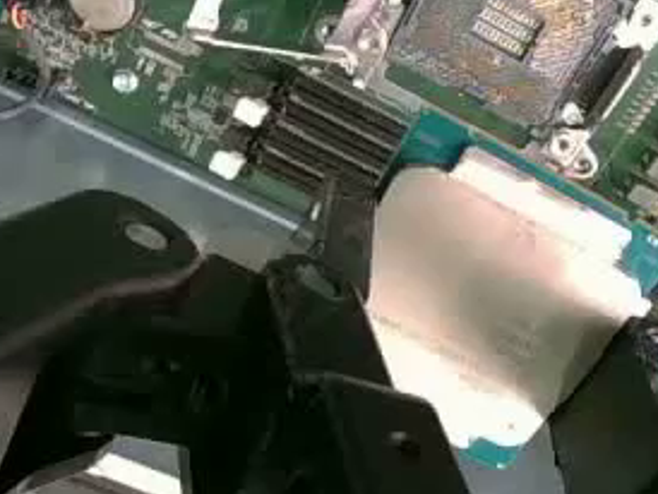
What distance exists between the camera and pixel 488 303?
0.142m

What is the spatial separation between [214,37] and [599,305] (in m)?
0.199

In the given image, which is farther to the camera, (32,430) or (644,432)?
(644,432)

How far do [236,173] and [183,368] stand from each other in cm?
21.5

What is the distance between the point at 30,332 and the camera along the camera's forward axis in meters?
0.086

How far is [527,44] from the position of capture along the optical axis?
0.979 feet

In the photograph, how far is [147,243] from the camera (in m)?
0.105

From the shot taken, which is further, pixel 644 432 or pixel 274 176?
pixel 274 176

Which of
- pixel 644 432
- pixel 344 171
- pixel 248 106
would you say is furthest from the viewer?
pixel 344 171

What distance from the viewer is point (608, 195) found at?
32.1 centimetres

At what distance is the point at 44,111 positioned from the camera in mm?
323

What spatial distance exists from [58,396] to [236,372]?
1.9 centimetres

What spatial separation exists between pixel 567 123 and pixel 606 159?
20 mm

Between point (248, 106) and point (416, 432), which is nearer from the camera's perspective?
point (416, 432)

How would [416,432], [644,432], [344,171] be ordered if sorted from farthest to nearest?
1. [344,171]
2. [644,432]
3. [416,432]

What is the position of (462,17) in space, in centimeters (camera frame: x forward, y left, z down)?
(29.6, -4.1, -7.0)

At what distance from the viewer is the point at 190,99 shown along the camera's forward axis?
323 mm

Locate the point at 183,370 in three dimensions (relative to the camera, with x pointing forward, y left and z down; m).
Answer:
(0.106, 0.016, 0.014)

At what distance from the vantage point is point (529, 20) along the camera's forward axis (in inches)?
11.59

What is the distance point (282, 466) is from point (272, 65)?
0.235m

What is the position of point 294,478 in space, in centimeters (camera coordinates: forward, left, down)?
(8.9, 0.3, 2.2)

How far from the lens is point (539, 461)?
0.292m

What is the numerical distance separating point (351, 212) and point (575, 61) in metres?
0.189
